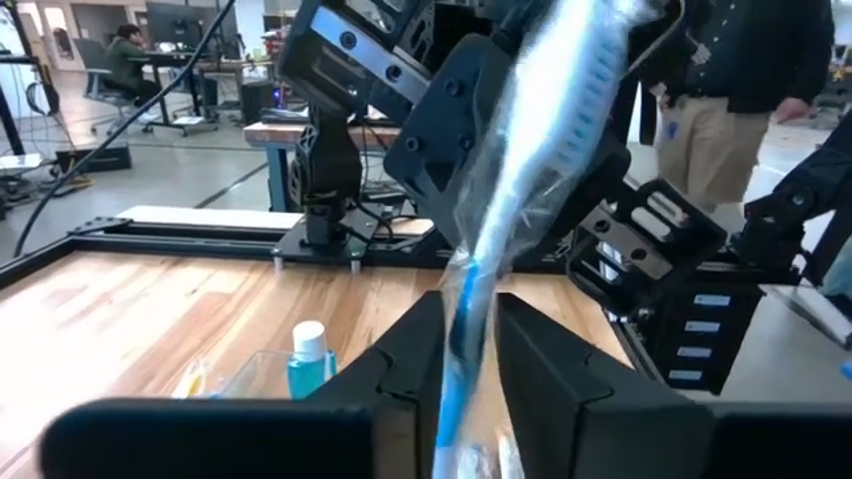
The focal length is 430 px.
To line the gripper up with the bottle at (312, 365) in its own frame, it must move 13.3 centimeters down.
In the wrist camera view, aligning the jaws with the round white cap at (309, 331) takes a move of 9.7 centimeters left and 11.1 centimeters down.
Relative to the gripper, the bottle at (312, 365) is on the left.
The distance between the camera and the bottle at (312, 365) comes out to 31.0 centimeters.
